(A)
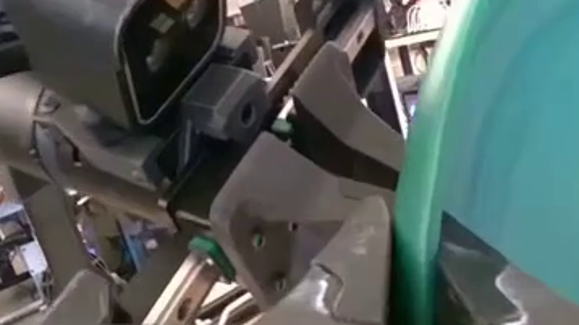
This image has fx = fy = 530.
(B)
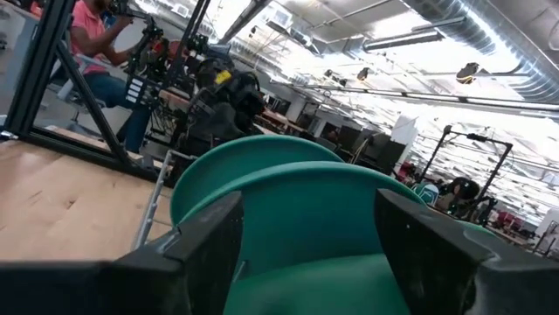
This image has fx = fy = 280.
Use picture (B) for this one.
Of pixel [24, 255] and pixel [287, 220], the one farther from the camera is pixel [24, 255].
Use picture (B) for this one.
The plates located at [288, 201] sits 5 in from the camera.
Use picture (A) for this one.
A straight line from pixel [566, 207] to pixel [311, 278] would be 4 in long.
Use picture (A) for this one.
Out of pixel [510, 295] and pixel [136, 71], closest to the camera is pixel [510, 295].
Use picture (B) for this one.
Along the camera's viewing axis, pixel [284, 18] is 197 in out.
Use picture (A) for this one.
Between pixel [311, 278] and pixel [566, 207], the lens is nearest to pixel [311, 278].
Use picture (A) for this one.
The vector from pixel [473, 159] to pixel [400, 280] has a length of 2 in.
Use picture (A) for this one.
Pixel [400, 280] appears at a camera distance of 3 in.
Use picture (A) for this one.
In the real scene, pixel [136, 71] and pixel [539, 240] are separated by 5 in, point to point.
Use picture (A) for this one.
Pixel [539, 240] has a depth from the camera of 5 in.
